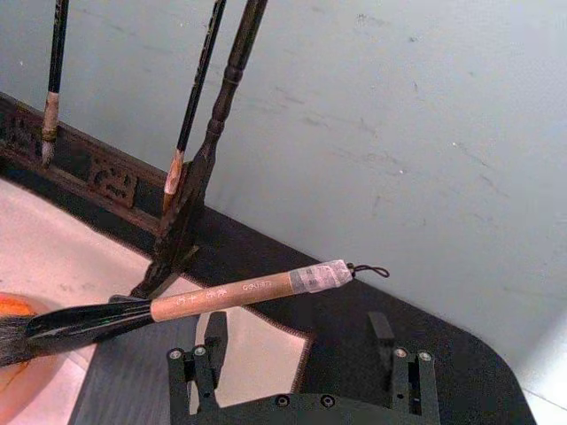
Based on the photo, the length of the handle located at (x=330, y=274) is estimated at eleven centimetres.
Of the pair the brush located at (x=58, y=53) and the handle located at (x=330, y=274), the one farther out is the brush.
